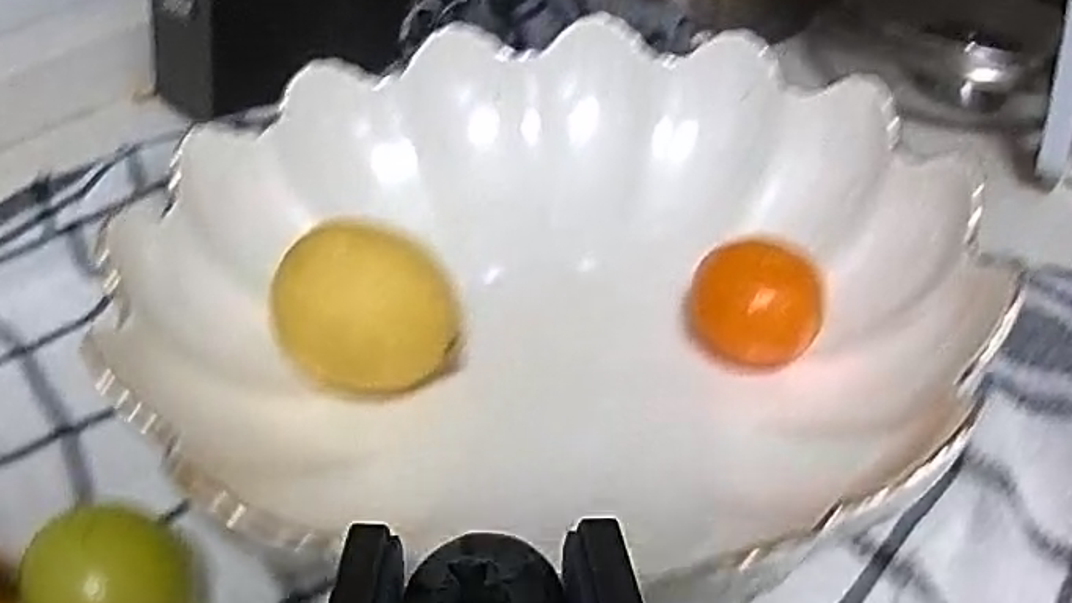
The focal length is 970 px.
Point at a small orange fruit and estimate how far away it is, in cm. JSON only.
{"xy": [758, 305], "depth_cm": 30.1}
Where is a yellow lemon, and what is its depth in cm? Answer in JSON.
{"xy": [368, 310], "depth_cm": 29.4}
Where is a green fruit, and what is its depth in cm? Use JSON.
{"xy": [109, 584], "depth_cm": 22.7}
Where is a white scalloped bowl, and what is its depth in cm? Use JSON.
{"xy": [561, 113], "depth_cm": 40.1}
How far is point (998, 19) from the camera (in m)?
0.483
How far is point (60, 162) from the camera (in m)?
0.497
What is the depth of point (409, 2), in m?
0.530
